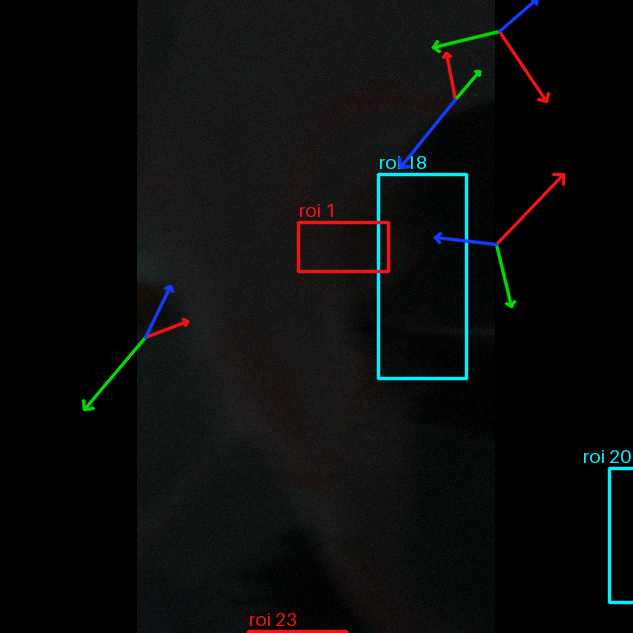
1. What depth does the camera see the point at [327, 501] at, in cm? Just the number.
13.6
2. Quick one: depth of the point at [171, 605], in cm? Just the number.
47.2
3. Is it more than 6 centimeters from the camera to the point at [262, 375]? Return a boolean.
True
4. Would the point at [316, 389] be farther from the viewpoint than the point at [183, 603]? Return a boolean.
False
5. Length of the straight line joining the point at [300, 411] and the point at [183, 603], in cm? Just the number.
52.7
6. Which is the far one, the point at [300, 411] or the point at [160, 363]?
point at [160, 363]
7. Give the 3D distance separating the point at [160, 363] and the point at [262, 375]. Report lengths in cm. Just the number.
27.6
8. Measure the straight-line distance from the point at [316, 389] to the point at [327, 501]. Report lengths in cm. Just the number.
4.7
